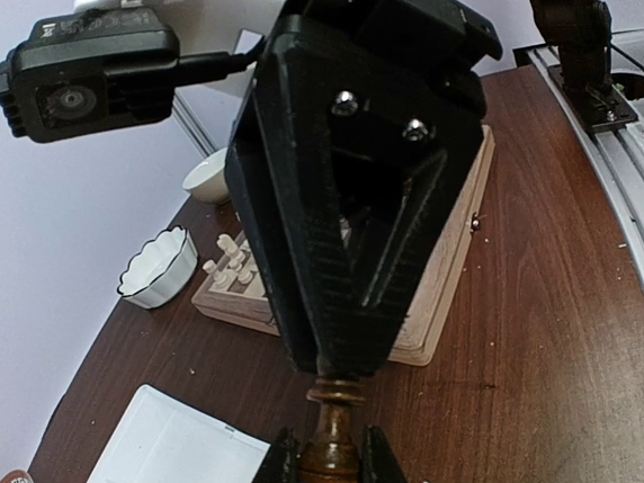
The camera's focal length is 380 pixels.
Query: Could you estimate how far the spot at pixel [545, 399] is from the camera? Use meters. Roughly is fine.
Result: It's about 0.19 meters away.
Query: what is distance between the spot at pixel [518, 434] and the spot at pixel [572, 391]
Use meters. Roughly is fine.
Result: My estimate is 0.04 meters.
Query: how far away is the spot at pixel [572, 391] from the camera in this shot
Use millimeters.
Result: Roughly 187 millimeters.
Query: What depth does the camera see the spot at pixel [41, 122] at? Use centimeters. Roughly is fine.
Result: Approximately 9 centimeters.
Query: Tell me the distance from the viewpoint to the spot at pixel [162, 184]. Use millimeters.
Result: That's 755 millimeters.
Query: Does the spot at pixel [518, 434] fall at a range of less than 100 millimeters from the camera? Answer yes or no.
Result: No
